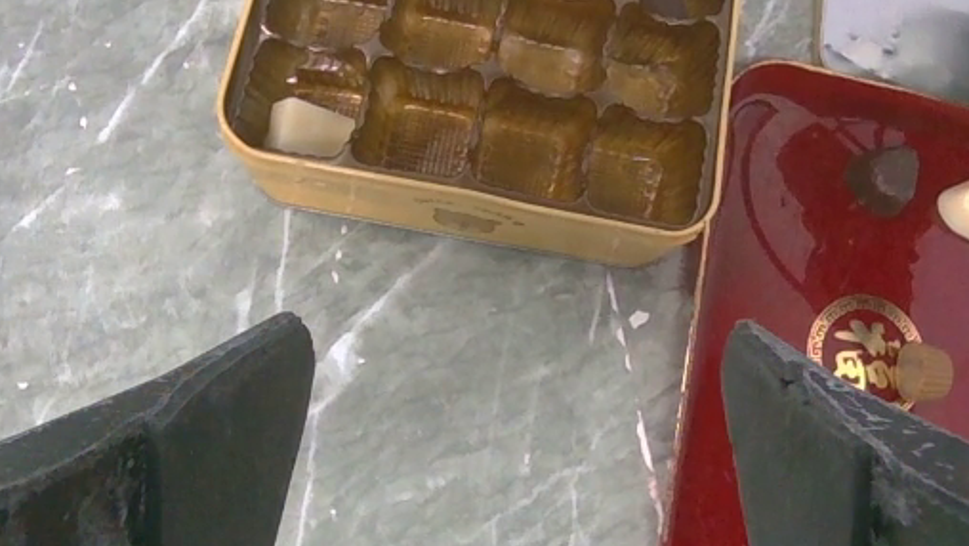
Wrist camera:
<question>If the camera were level and pointing due north, would the red tray located at (838, 275) be toward the east or west?</question>
<answer>east</answer>
<question>Which side should I shove the red tray located at (838, 275) from, right or left, so it slides out of the frame across the closer side edge?</question>
<answer>left</answer>
